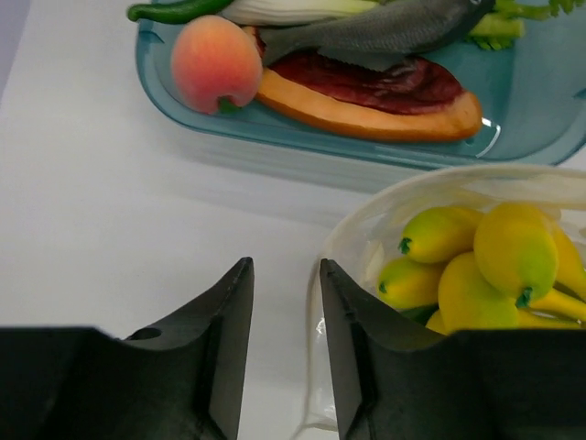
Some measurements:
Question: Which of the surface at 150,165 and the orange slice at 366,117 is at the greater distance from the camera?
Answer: The surface at 150,165

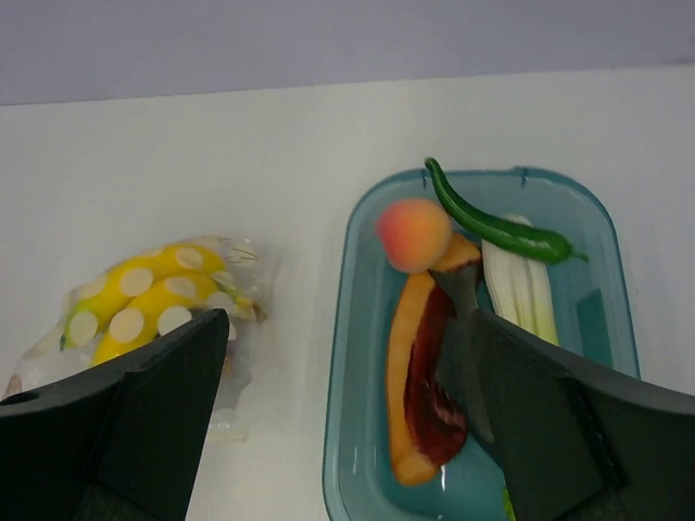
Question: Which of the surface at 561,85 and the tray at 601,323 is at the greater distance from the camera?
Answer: The surface at 561,85

